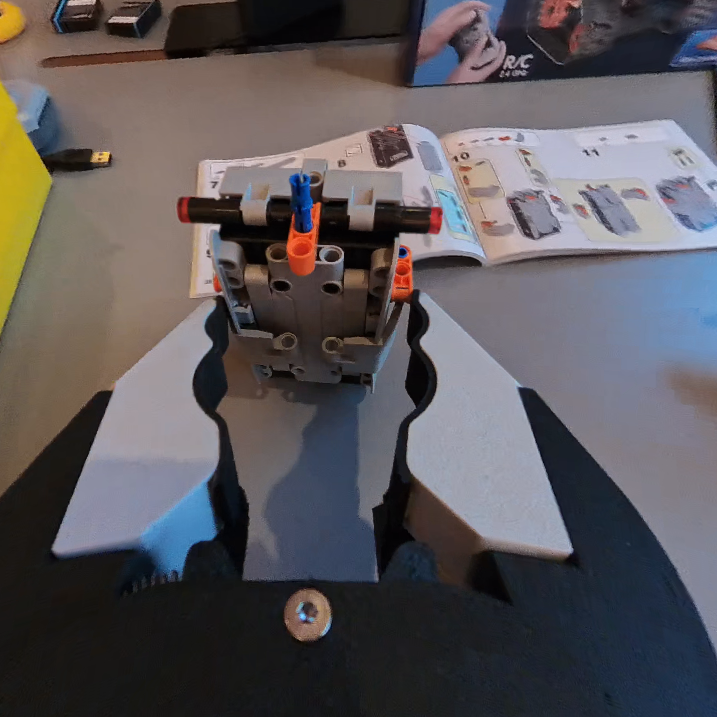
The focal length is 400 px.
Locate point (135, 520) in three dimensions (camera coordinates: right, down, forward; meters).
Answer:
(-0.036, 0.026, 0.063)

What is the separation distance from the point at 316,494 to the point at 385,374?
0.230 feet

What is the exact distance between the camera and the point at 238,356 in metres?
0.217

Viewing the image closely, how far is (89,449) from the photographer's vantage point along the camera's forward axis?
74mm

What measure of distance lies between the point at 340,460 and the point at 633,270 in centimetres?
21.0

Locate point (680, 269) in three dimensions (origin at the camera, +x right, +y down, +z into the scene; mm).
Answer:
(191, -55, 260)

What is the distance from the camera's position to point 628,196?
0.936 ft

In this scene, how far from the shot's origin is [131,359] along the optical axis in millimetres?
211

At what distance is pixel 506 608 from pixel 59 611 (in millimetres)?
58

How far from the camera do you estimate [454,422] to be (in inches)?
3.35

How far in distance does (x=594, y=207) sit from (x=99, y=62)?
0.446 meters

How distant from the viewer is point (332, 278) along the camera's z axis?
0.121 m

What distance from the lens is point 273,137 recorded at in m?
0.305

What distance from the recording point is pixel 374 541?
0.180 metres

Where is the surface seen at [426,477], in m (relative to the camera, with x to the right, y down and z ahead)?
(0.011, 0.021, 0.074)

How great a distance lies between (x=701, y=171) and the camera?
300mm

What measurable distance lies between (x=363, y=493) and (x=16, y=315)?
0.734 ft
